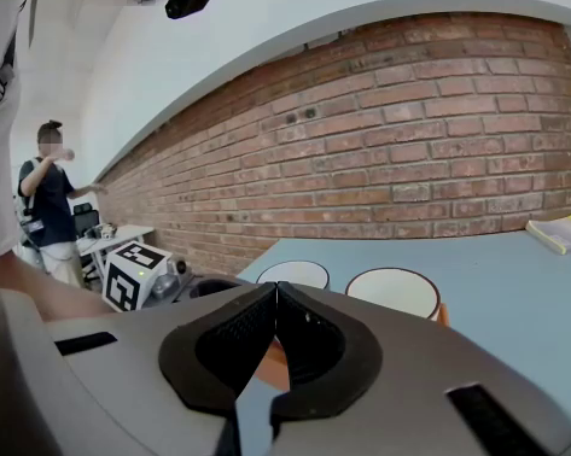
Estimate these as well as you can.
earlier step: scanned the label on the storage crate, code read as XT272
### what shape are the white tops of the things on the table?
they're round

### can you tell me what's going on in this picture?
a gripper with dark fingers is over a light blue table with two round white-topped items, with a brick wall and a person standing in the background.

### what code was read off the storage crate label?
the code was XT272.

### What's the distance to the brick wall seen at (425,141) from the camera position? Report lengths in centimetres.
About 40.7 cm.

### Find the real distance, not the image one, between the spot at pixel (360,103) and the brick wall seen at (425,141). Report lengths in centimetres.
Just about 22.1 cm.

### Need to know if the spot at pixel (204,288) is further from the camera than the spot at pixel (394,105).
nope

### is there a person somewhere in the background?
yes, there is

